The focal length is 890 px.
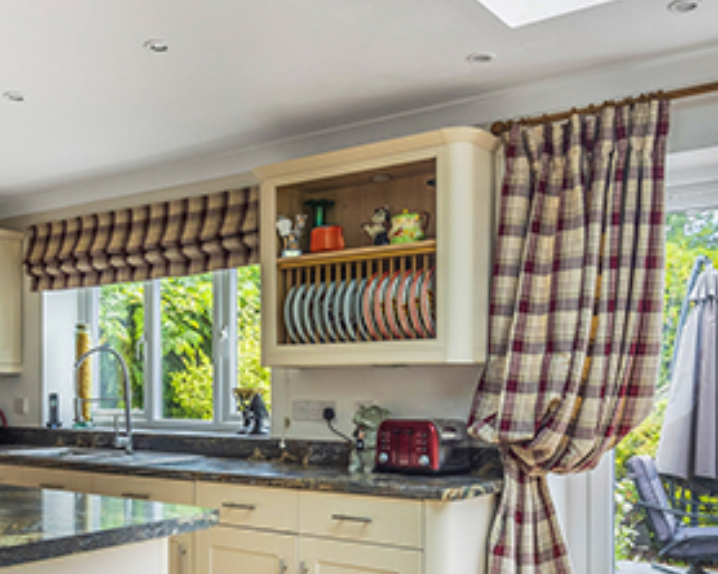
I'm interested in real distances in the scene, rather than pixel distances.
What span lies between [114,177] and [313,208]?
1.37m

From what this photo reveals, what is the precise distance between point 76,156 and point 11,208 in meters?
1.14

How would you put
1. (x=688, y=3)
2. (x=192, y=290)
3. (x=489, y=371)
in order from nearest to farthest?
1. (x=688, y=3)
2. (x=489, y=371)
3. (x=192, y=290)

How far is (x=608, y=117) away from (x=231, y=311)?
6.55 ft

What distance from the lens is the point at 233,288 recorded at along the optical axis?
170 inches

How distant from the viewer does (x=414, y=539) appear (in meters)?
2.83

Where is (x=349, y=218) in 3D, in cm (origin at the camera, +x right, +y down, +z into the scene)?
(-5, -27, 377)

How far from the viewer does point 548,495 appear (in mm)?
3074

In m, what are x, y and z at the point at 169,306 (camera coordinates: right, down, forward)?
(-1.00, 0.11, 4.63)

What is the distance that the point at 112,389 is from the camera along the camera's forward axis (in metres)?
4.80

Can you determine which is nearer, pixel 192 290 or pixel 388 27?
pixel 388 27

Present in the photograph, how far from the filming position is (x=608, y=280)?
3.02 meters

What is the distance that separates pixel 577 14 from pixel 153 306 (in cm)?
274

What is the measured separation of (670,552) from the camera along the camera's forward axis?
3205 millimetres

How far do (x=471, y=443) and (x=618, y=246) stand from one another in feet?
2.85

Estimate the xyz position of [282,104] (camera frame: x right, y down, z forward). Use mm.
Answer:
(-301, -682, 3519)

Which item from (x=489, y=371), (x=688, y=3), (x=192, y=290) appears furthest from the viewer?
(x=192, y=290)

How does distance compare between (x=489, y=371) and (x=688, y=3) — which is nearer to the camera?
(x=688, y=3)

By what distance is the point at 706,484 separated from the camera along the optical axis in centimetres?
316

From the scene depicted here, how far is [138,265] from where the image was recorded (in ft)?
14.5

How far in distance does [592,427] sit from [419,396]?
766 mm

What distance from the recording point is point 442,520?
283cm
